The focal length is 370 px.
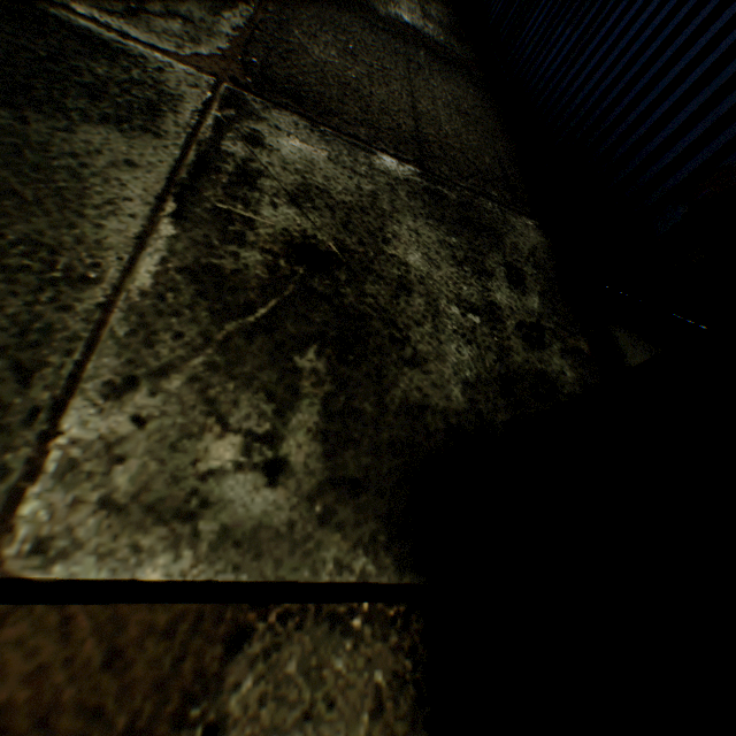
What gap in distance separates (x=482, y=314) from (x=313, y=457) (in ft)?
6.76

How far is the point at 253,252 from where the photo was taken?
2.55 m

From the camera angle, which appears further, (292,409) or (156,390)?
(292,409)

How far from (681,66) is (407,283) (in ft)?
12.2

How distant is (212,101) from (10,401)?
9.82 feet

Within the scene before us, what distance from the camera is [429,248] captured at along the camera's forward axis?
3.45 metres

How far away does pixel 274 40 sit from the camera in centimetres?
433

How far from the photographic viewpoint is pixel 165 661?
1368 mm

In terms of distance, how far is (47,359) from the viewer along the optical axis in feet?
5.62

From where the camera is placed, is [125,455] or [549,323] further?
[549,323]

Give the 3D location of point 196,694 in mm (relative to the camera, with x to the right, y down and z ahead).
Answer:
(-635, 1203, 1358)

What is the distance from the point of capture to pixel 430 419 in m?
2.44

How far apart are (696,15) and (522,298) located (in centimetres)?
335

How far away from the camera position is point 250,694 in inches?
55.8

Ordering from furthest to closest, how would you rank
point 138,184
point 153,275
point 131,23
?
point 131,23 → point 138,184 → point 153,275

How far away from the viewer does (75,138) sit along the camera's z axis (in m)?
2.43

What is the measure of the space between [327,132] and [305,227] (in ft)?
5.10

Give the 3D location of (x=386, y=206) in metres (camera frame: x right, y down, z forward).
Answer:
(0.18, -1.55, 3.52)

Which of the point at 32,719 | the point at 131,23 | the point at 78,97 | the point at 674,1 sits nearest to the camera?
the point at 32,719

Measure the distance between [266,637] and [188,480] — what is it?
0.75m

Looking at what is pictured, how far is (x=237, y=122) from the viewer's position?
3.23 metres

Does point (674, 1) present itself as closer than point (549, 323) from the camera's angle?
No

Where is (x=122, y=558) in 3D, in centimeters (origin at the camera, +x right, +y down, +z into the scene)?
(-98, 76, 147)
